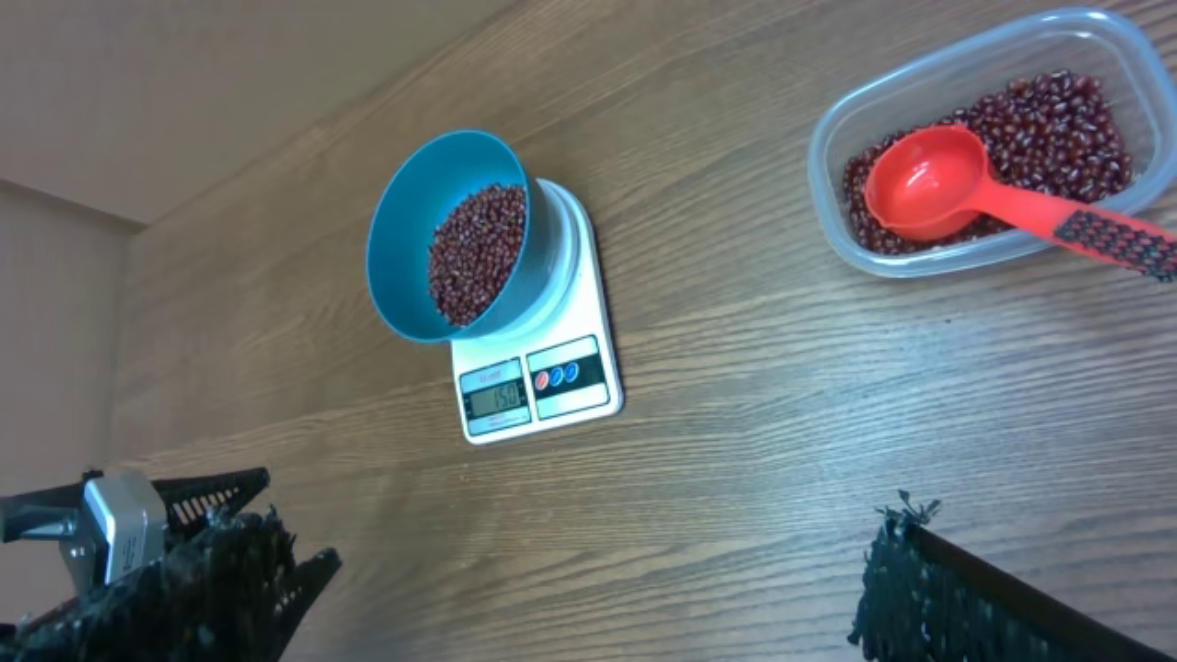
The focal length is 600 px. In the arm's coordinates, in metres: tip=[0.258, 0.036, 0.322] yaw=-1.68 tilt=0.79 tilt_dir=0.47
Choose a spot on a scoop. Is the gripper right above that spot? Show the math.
Scoop: pixel (933, 186)
Spot straight below the gripper: (839, 479)
Gap right in the image ≈ 0.070 m
Gap up in the image ≈ 0.172 m
Image right, in the arm's axes = (cos(yaw), sin(yaw)) = (cos(-1.68), sin(-1.68)) = (-0.109, -0.994)
Image up, in the arm's axes = (-sin(yaw), cos(yaw)) = (0.994, -0.109)
Move = gap right × image right + gap up × image up = 0.070 × (-0.109, -0.994) + 0.172 × (0.994, -0.109) = (0.163, -0.088) m
Goal = tip + move = (0.258, 0.036) + (0.163, -0.088) = (0.421, -0.052) m
Length of the move = √(0.163² + (-0.088)²) = 0.185 m
Lined up (within 0.02 m)? 0.185 ≥ 0.02, so no
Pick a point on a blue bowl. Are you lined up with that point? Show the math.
Blue bowl: pixel (468, 162)
Spot straight below the gripper: (839, 479)
Gap right in the image ≈ -0.259 m
Gap up in the image ≈ 0.252 m
Image right, in the arm's axes = (cos(yaw), sin(yaw)) = (cos(-1.68), sin(-1.68)) = (-0.109, -0.994)
Image up, in the arm's axes = (-sin(yaw), cos(yaw)) = (0.994, -0.109)
Move = gap right × image right + gap up × image up = -0.259 × (-0.109, -0.994) + 0.252 × (0.994, -0.109) = (0.279, 0.230) m
Goal = tip + move = (0.258, 0.036) + (0.279, 0.230) = (0.537, 0.266) m
Length of the move = √(0.279² + 0.230²) = 0.362 m
Lined up (within 0.02 m)? 0.362 ≥ 0.02, so no
